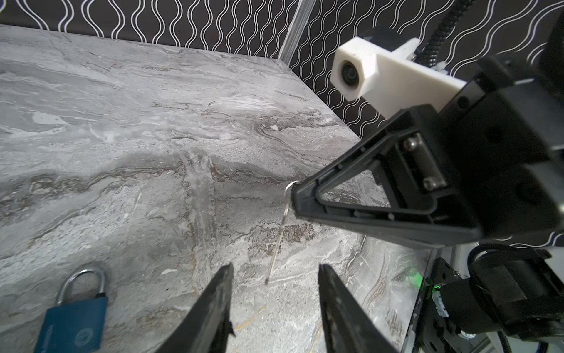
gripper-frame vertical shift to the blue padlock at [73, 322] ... down by 0.085m
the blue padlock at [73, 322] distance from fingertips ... 0.182m
